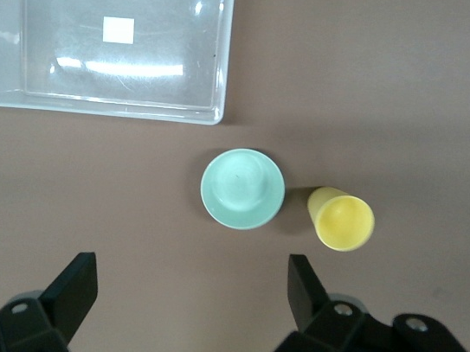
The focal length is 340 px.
From fingertips to the cup at pixel [342, 217], what's the distance?
381 millimetres
